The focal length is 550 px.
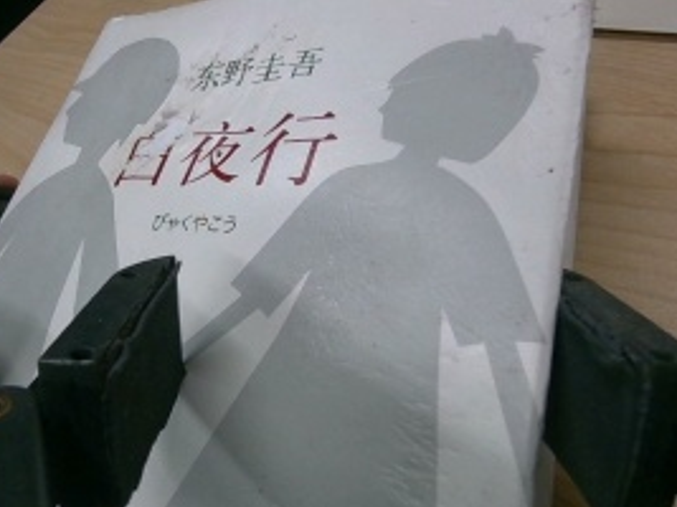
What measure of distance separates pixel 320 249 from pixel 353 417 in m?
0.03

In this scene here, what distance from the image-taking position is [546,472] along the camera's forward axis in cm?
8.0

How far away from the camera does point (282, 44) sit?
156 mm

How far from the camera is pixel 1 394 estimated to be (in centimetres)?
6.1

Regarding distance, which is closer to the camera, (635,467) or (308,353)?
(635,467)

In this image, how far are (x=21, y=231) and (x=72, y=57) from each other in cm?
25.3

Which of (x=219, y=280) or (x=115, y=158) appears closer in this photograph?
(x=219, y=280)

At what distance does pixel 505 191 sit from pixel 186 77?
0.12 metres

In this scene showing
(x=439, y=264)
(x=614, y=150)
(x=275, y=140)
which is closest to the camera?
(x=439, y=264)

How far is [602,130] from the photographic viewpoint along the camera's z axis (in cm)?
15.5

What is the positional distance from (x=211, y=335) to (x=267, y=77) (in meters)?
0.08

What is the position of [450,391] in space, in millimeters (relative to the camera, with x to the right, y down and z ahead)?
(16, 19, 79)

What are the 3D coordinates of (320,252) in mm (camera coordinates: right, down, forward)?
(-3, 0, 98)

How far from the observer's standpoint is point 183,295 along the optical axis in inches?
4.28

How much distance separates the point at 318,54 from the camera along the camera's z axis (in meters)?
0.14

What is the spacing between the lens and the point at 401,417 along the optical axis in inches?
3.13

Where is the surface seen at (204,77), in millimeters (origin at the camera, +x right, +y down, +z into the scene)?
(-41, -53, 165)

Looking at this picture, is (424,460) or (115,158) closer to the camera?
(424,460)

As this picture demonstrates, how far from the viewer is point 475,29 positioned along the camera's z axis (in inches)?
4.53

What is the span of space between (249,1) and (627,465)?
0.537 ft

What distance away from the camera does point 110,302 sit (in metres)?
0.08

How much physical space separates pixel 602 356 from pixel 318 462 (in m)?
0.04

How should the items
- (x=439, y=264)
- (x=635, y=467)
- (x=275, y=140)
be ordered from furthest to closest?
(x=275, y=140) → (x=439, y=264) → (x=635, y=467)
